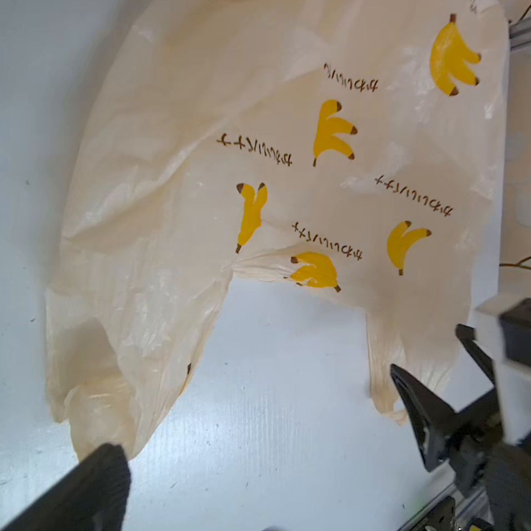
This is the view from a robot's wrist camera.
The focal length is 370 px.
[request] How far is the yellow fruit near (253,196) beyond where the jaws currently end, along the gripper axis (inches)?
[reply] 8.0
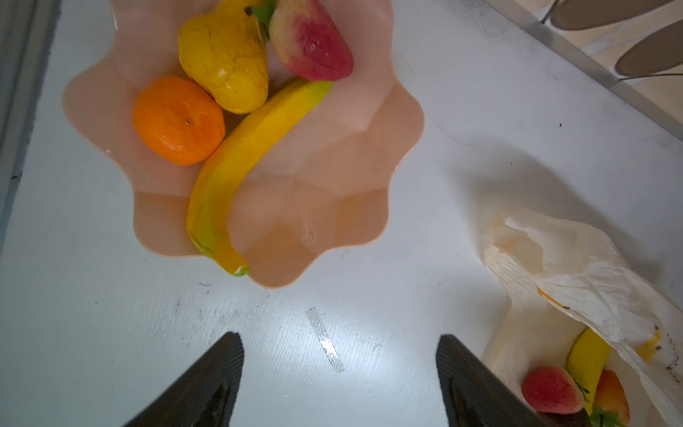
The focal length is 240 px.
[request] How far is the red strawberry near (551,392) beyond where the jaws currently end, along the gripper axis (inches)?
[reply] 5.0
